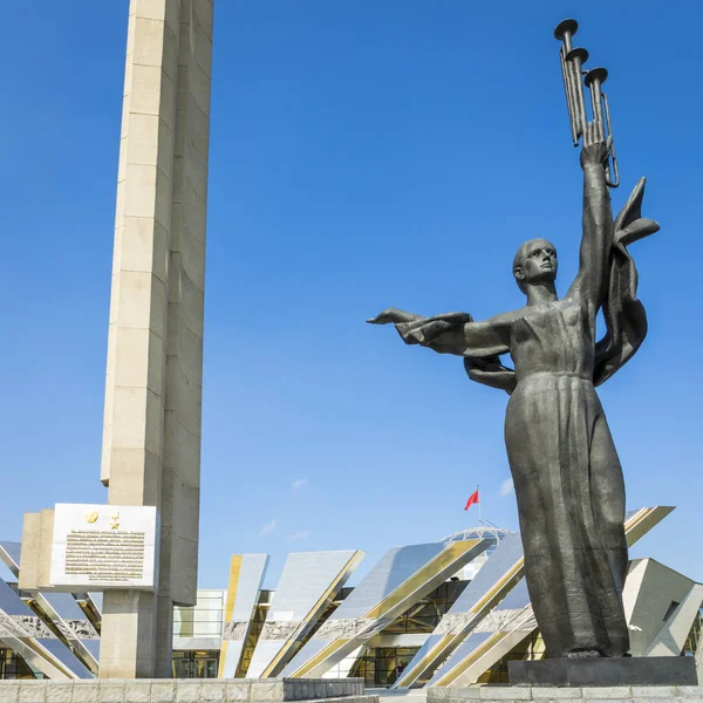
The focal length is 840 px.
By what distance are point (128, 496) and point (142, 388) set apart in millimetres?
1594

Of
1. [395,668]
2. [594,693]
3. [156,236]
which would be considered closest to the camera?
[594,693]

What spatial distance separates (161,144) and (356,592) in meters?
11.6

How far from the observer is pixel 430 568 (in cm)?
1983

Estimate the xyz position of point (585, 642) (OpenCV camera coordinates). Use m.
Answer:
(1.38, 1.72, 4.99)

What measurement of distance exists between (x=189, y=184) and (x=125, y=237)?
240 centimetres

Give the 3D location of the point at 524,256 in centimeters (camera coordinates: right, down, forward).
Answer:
(122, -67, 596)

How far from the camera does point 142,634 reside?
11.7 meters

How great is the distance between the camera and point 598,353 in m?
5.93

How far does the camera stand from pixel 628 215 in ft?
20.0

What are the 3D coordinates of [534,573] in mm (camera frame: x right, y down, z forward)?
(1155, 1398, 5316)

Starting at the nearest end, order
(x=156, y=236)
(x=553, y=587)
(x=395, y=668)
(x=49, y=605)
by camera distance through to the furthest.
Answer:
(x=553, y=587) → (x=156, y=236) → (x=49, y=605) → (x=395, y=668)

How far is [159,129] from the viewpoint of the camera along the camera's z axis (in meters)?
13.7

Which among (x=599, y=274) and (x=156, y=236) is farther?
(x=156, y=236)

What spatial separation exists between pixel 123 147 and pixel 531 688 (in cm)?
1131

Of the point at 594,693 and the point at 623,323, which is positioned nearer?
the point at 594,693

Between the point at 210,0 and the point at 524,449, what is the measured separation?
14.2 metres

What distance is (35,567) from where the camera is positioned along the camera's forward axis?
37.2 ft

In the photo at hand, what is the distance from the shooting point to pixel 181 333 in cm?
1400

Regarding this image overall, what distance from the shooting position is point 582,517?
5.23 m

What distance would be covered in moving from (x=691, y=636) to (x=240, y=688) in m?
13.6

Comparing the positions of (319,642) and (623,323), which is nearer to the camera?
(623,323)

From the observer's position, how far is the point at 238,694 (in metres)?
8.29
